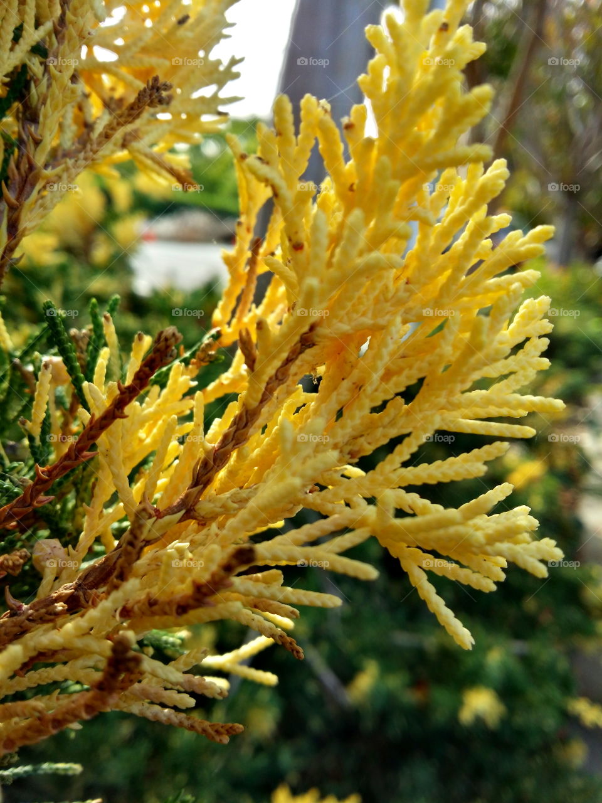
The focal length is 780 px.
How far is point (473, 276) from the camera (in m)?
0.132
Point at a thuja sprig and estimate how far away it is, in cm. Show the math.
Pixel: (65, 349)
Edge pixels: (47, 300), (88, 410)
Apparent size = √((88 − 47)² + (410 − 300)²) = 117 px
Actual size ≈ 2.1 cm
Depth = focal length × actual size ÷ apparent size = 780 × 2.1 ÷ 117 = 14.0 cm
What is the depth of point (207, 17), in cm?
16.5
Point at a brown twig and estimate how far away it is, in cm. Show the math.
Pixel: (237, 432)
Edge pixels: (161, 517), (317, 324)
Apparent size = √((317 − 161)² + (517 − 324)²) = 248 px
Actual size ≈ 4.0 cm
Depth = focal length × actual size ÷ apparent size = 780 × 4.0 ÷ 248 = 12.6 cm
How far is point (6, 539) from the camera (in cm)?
14.6
